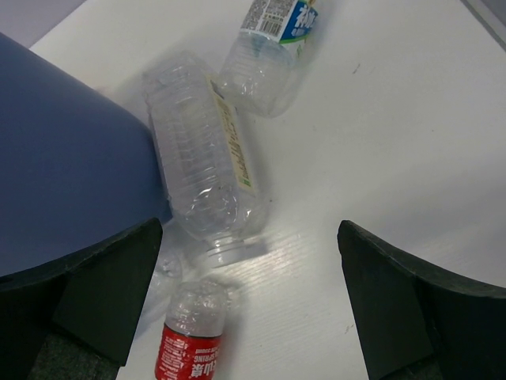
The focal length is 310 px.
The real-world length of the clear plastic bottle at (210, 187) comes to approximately 22.8 cm.
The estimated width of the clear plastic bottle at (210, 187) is 9.7 cm.
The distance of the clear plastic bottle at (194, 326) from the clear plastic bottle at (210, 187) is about 13.8 cm.
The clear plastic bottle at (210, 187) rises 7.1 cm from the table.
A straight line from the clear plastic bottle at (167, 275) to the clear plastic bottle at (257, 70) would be 26.1 cm long.
